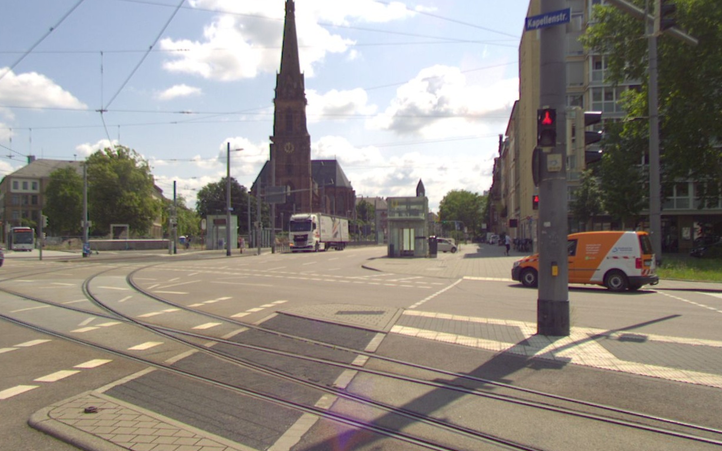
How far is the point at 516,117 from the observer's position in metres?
73.8

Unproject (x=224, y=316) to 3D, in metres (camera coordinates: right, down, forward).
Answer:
(-2.88, 1.85, 12.25)

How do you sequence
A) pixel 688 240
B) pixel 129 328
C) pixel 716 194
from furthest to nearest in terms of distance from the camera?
pixel 688 240 → pixel 716 194 → pixel 129 328

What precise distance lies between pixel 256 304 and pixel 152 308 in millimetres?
2452

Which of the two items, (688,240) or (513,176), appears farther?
(513,176)

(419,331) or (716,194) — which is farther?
(716,194)

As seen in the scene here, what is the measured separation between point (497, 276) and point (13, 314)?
65.2 feet

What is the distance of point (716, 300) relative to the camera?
1621cm

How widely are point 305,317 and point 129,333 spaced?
10.5 ft

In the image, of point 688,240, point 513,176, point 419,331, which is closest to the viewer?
point 419,331

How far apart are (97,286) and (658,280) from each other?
60.8 feet

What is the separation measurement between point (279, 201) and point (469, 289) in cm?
3538

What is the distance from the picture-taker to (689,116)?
40790 mm

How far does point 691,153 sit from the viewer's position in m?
35.6

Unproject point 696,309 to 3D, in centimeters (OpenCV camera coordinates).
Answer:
(770, 188, 1373)

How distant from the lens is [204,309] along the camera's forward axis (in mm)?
13571

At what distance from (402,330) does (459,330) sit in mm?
934

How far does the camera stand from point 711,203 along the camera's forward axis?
4289 cm

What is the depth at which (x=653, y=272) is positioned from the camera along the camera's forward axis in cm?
1680

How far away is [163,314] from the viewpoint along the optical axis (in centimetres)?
1260

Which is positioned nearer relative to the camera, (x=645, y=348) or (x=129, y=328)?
(x=645, y=348)

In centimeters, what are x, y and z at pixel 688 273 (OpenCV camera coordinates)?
(1310, 189, 2388)

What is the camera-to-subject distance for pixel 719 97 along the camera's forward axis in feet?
107
